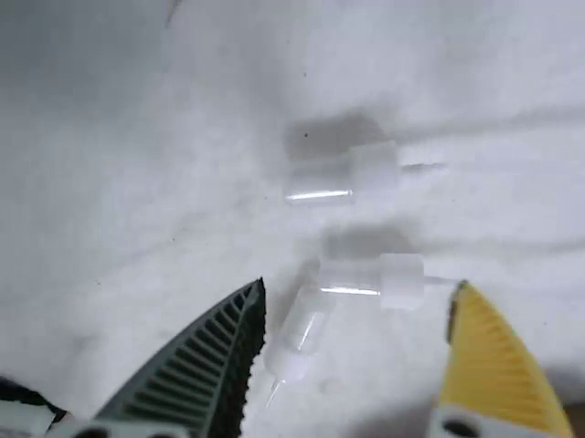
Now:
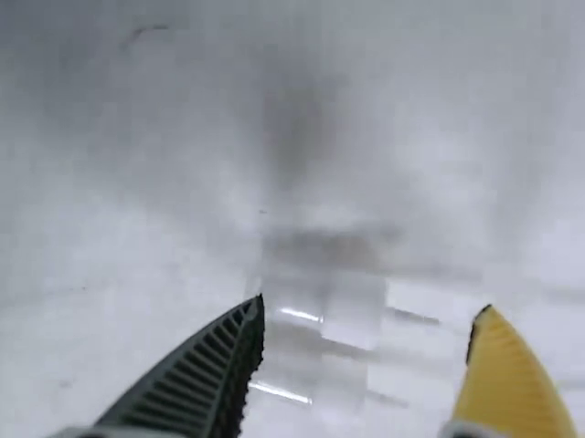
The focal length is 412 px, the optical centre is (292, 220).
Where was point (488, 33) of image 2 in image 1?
out of view
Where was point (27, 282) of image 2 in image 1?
[128, 258]
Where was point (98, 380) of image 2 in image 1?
hidden
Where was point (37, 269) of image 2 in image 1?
[134, 244]
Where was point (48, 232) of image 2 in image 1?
[141, 208]
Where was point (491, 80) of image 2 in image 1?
out of view
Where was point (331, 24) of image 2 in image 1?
out of view
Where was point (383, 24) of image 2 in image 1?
out of view
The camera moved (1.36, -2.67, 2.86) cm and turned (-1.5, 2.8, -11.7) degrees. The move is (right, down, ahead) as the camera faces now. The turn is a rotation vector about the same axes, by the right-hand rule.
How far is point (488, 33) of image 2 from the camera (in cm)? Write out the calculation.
In image 1: out of view, so can't triangulate
Depth by eye ≈ 9.8 cm
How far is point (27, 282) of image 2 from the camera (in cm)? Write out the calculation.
In image 1: (128, 258)
Lens distortion: small
Corrected for the turn = (128, 258) rotated by (1.5, -2.8, 11.7) degrees = (101, 211)
Disparity in x = 101 - 27 = 74 px
Pixels from centre = 101 - 292 = -191 px
Depth = (focal length * move right - pixels from centre * move ahead) / disparity = (412 * 1.36 - (-191) * 2.86) / 74 = (560.32 - (-546.26)) / 74 = 1106.58 / 74 = 15.0 cm
